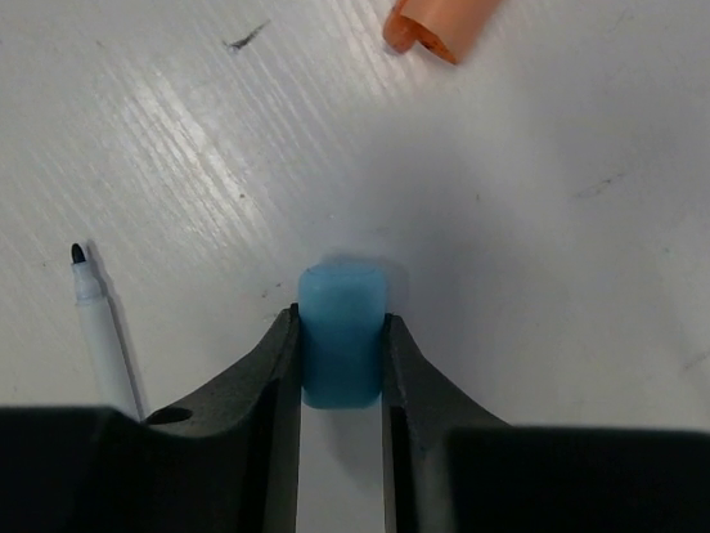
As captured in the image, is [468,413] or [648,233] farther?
[648,233]

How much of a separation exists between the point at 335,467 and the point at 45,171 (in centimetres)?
12.9

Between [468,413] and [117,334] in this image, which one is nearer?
[468,413]

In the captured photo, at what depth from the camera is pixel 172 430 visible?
0.063 m

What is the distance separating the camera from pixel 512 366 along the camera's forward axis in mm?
156

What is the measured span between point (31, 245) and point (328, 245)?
3.58 inches

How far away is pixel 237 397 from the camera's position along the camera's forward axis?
0.276ft

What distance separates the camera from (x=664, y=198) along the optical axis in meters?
0.141

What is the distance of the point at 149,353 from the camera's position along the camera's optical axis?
0.530ft

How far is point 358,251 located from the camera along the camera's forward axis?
0.491ft

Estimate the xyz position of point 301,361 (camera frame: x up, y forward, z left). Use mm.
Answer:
(-25, 134, 14)

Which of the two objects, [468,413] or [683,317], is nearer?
[468,413]

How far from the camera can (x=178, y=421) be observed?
2.75 inches

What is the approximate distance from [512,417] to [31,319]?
157 mm

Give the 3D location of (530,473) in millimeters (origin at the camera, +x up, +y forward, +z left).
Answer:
(-13, 31, -11)

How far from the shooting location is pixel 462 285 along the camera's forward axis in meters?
0.150

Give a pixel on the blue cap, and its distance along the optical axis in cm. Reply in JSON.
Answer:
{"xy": [341, 326], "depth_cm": 13.2}

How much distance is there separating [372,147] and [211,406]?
0.088m
